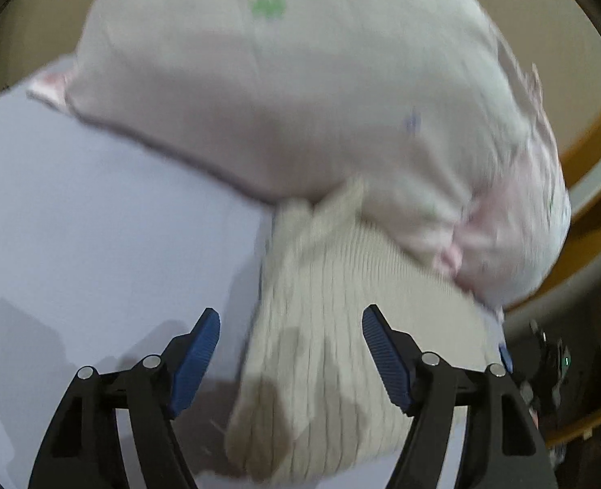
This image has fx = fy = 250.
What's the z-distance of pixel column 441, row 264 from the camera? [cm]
About 37.6 centimetres.
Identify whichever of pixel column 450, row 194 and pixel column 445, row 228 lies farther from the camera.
Pixel column 445, row 228.
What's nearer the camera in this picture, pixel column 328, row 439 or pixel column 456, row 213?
Pixel column 328, row 439.
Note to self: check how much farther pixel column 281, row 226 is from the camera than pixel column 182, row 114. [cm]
About 5.2 centimetres.
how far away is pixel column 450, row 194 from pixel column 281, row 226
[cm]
About 21.3 centimetres.
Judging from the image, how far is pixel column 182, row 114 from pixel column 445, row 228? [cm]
About 34.6 centimetres.
